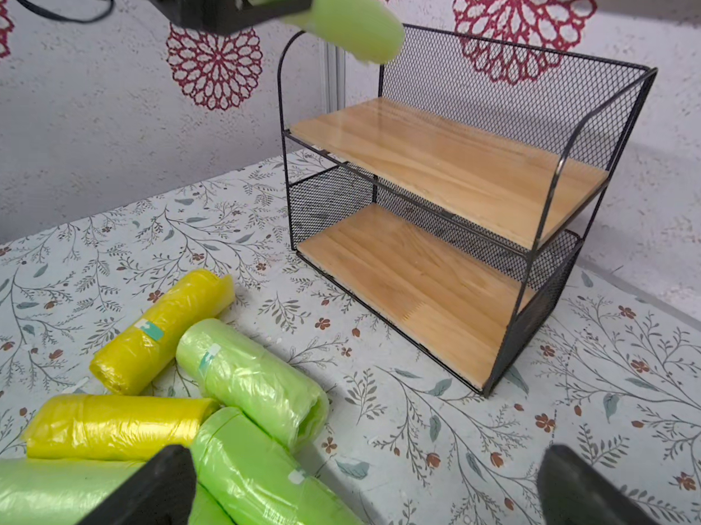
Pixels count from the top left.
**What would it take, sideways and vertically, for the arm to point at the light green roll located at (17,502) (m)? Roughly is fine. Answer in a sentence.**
Getting the TCP in line with the light green roll located at (17,502) takes 0.23 m left and 0.16 m down.

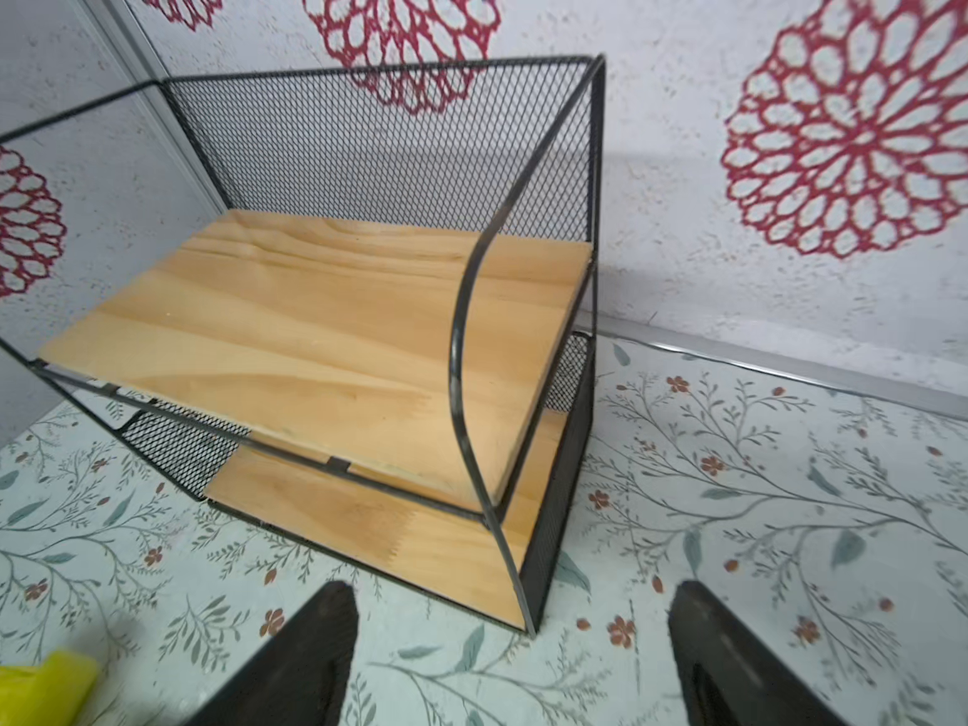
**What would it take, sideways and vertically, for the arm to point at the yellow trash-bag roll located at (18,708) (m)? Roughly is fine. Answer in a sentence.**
Getting the TCP in line with the yellow trash-bag roll located at (18,708) takes 0.28 m left and 0.18 m down.

